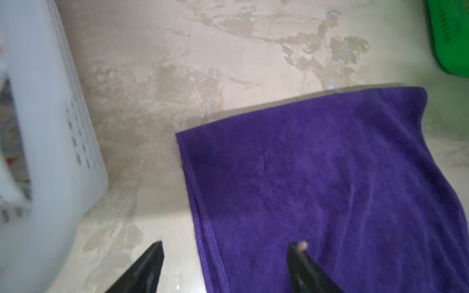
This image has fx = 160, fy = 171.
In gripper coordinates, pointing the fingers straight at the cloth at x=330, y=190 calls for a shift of 4.5in to the right and 1.3in down.
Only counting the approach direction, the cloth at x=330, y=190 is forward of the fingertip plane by 2.8in.
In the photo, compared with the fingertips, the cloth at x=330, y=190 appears higher.
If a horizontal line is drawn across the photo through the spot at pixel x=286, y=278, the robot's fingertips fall above it.
